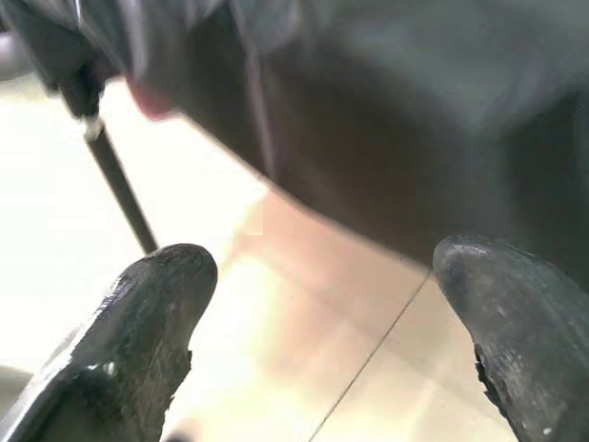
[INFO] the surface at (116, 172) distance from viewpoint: 0.48 m.
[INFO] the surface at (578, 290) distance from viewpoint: 0.07 m.
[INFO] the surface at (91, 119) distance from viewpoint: 0.41 m.
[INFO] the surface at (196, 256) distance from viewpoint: 0.09 m.
